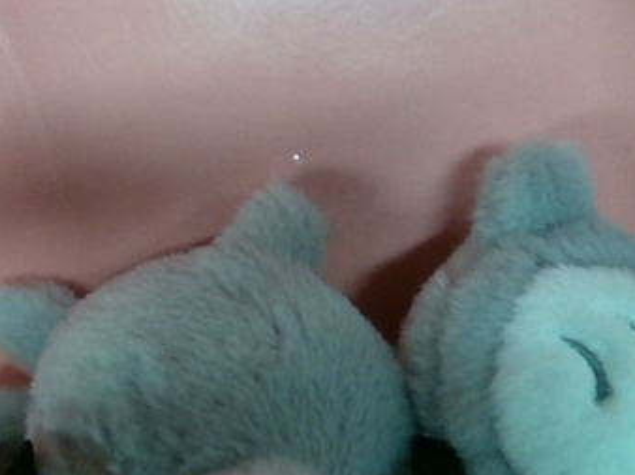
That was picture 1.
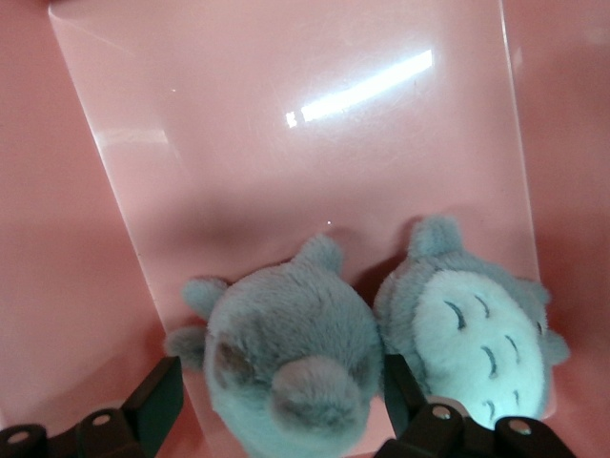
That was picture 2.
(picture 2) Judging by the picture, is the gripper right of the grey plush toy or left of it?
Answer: Left.
